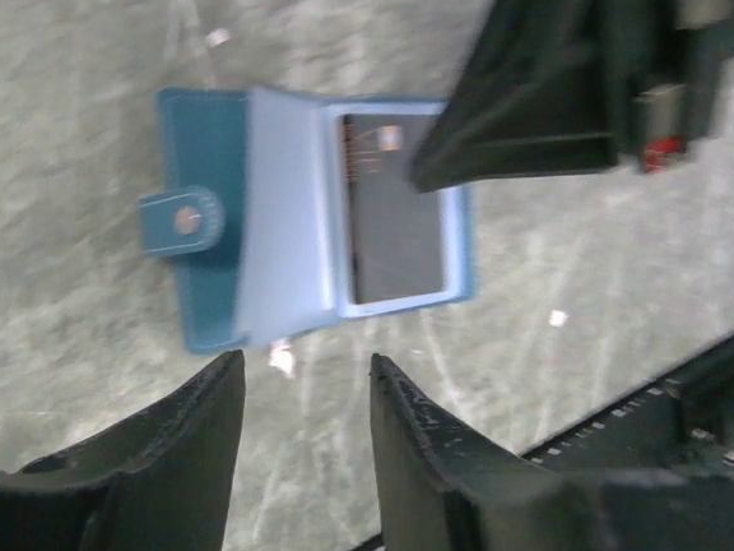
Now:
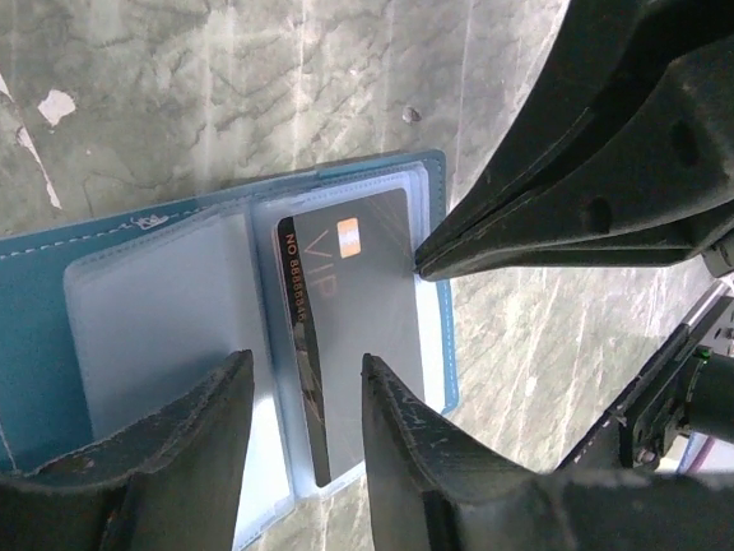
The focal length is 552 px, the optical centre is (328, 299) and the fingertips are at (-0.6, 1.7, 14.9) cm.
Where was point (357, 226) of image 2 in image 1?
[397, 132]
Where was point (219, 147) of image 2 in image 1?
[305, 72]
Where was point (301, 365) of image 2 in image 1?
[345, 216]
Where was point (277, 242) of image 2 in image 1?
[339, 127]
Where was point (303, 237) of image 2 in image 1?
[357, 129]
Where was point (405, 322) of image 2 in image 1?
[428, 212]
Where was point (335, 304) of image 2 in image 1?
[372, 181]
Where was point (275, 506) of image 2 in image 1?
[323, 315]
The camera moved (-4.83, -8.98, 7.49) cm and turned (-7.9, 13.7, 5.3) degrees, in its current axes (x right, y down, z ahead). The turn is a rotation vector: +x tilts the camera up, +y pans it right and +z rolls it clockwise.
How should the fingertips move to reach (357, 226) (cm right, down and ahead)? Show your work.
In image 1: (397, 132)
Lens distortion: small
Without the rotation = (397, 132) rotated by (7.9, -13.7, -5.3) degrees = (244, 44)
Parallax in y = 44 - 226 = -182 px
Pixels from centre = 44 - 299 = -255 px
Depth = (focal length × move down - pixels from centre × move ahead) / parallax = (552 × (-8.98) - (-255) × 7.49) / (-182) = (-4956.96 - (-1909.95)) / (-182) = -3047.01 / (-182) = 16.7 cm
Right of the camera = (x - centre x) × depth / focal length = (357 - 328) × 16.7 / 552 = 0.9 cm
Down from the camera = (y - centre y) × depth / focal length = (226 - 299) × 16.7 / 552 = -2.2 cm
Offset = (right, down, depth) - fingertips = (0.9, -2.2, 16.7) - (-0.6, 1.7, 14.9) = (1.5, -3.9, 1.8) cm
If I closed now, would that point be between the fingertips? no
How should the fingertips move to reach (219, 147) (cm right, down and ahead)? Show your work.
In image 1: (305, 72)
Lens distortion: small
Without the rotation = (305, 72) rotated by (7.9, -13.7, -5.3) degrees = (134, -26)
Parallax in y = -26 - 147 = -173 px
Pixels from centre = -26 - 299 = -325 px
Depth = (focal length × move down - pixels from centre × move ahead) / parallax = (552 × (-8.98) - (-325) × 7.49) / (-173) = (-4956.96 - (-2434.25)) / (-173) = -2522.71 / (-173) = 14.6 cm
Right of the camera = (x - centre x) × depth / focal length = (219 - 328) × 14.6 / 552 = -2.9 cm
Down from the camera = (y - centre y) × depth / focal length = (147 - 299) × 14.6 / 552 = -4.0 cm
Offset = (right, down, depth) - fingertips = (-2.9, -4.0, 14.6) - (-0.6, 1.7, 14.9) = (-2.3, -5.7, -0.3) cm
If I closed now, would that point be between the fingertips? no
